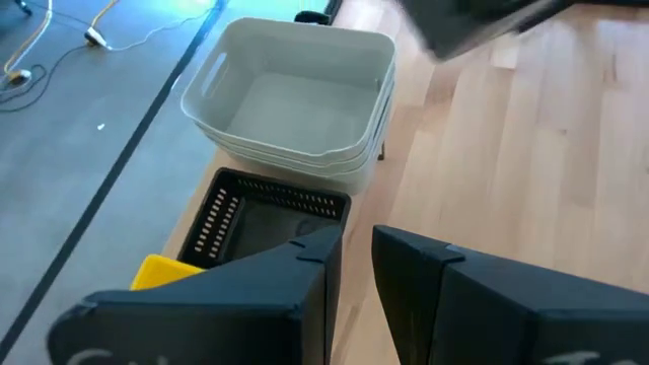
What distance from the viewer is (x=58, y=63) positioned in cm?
210.9

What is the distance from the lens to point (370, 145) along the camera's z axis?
1.045 feet

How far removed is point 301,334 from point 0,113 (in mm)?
2807

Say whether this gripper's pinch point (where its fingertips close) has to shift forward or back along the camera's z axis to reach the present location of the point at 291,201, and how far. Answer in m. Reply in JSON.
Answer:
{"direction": "forward", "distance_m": 0.277}

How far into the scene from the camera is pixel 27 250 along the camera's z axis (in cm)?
150.3

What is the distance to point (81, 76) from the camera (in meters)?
2.017

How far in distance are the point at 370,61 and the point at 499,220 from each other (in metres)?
0.323

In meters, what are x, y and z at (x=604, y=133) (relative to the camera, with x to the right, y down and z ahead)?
(0.465, -0.087, 0.543)

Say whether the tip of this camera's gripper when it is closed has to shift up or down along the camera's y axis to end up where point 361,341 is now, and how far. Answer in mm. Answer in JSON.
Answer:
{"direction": "down", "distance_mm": 200}

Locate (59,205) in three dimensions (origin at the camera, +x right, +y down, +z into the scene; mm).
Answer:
(-1310, 97, 1589)

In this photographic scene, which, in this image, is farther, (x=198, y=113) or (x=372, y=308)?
(x=372, y=308)

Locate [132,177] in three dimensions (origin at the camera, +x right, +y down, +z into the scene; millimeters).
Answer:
(-952, -37, 1594)

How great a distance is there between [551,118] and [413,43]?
310 millimetres

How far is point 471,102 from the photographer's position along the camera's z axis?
2.008ft

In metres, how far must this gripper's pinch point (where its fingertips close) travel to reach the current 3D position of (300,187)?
0.251

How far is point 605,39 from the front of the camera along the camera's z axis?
0.629 metres

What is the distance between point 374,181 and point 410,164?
0.229 ft

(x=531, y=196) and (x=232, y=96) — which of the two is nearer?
(x=232, y=96)

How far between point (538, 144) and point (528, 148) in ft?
0.063

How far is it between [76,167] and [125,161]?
0.924ft

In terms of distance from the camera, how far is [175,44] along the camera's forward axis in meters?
2.016

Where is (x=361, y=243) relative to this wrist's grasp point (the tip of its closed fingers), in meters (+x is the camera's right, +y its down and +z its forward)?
(0.045, 0.074, 0.416)

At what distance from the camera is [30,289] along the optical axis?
1410 millimetres

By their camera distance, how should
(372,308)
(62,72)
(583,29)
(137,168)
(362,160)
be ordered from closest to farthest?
(362,160) < (372,308) < (583,29) < (137,168) < (62,72)

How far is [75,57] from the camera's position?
211.5 centimetres

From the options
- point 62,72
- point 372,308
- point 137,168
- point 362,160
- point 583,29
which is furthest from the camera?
point 62,72

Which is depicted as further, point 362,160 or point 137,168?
point 137,168
